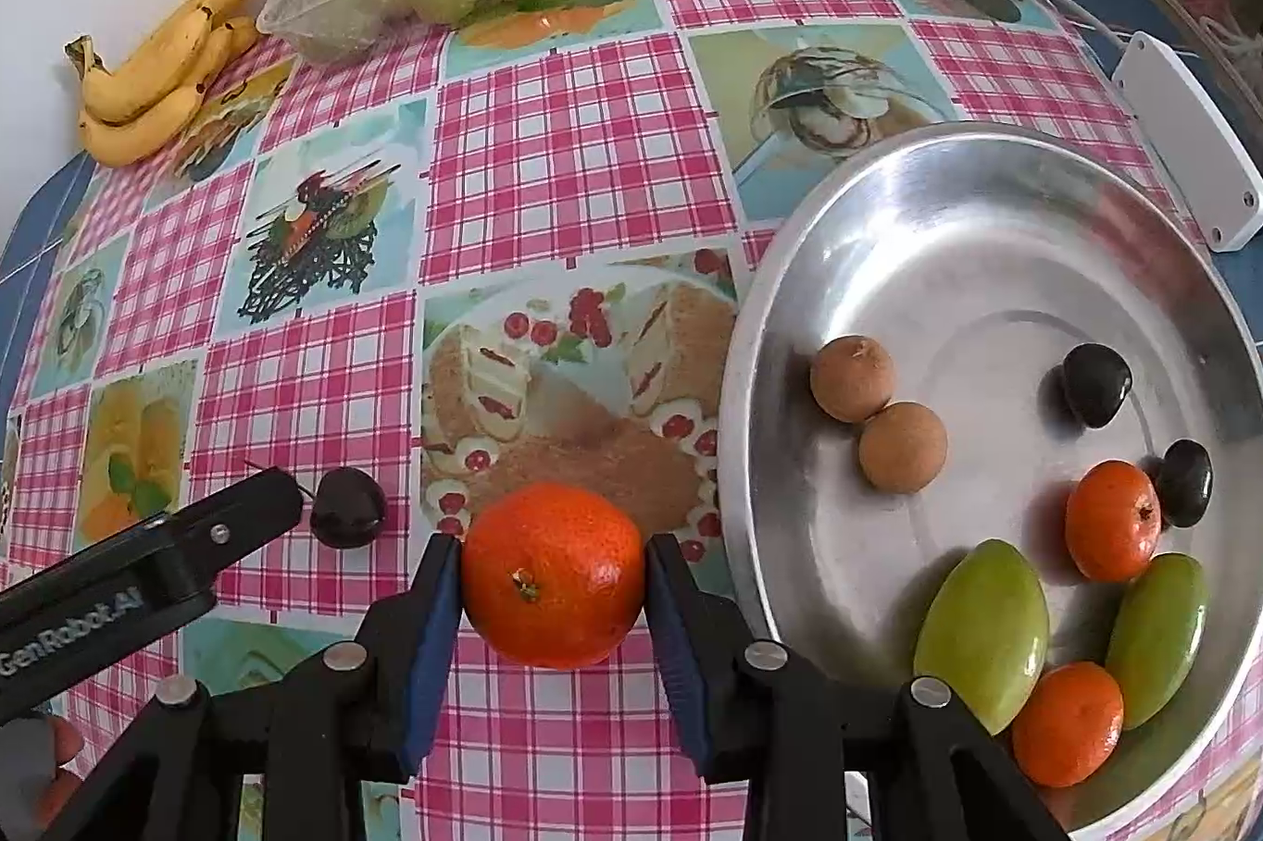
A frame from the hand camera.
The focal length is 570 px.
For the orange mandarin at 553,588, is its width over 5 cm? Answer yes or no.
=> no
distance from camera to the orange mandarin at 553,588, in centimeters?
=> I'd estimate 10.4 cm.
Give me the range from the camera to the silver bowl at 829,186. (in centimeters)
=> About 14.9 cm from the camera.
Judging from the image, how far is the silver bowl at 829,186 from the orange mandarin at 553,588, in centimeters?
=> Straight line: 14.0 cm.
